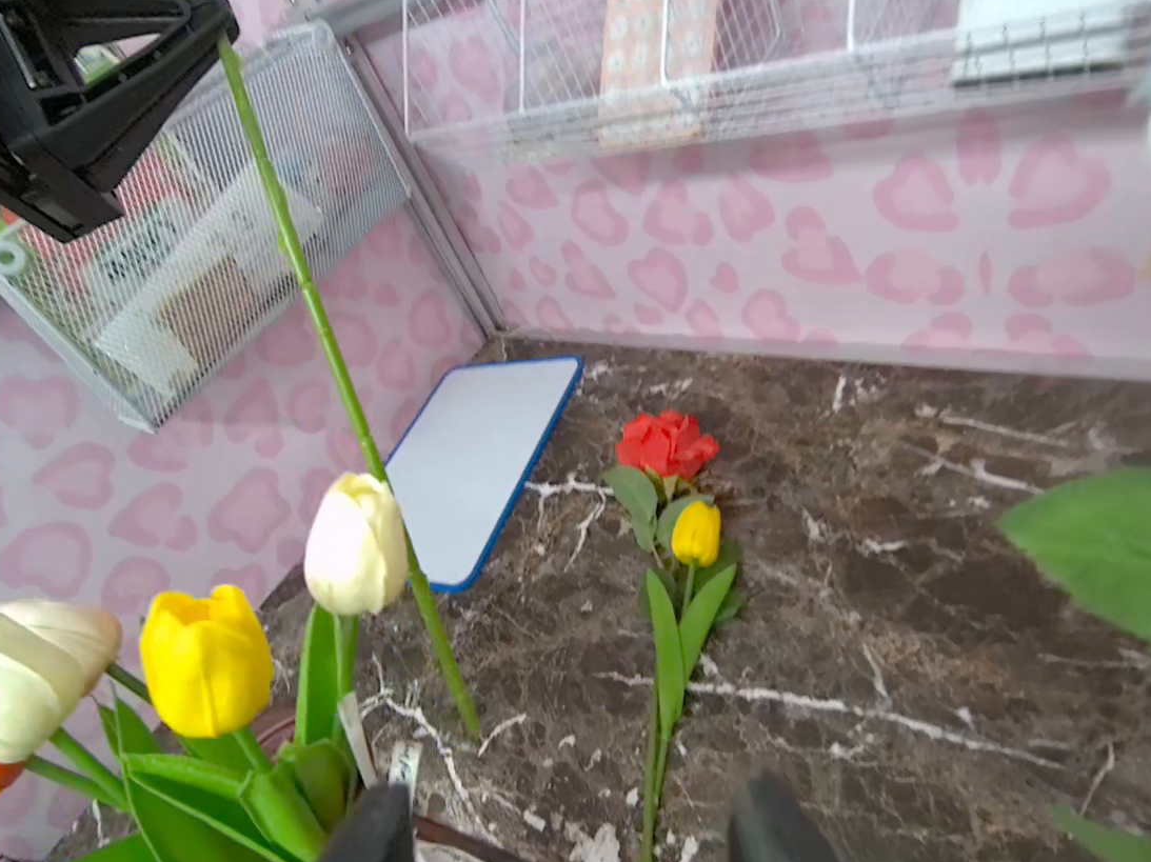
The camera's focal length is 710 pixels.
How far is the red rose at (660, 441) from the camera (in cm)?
59.5
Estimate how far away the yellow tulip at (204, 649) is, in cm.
20.0
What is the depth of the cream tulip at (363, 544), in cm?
23.9
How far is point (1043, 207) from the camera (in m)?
0.497
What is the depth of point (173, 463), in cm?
72.3
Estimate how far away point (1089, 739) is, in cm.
36.5
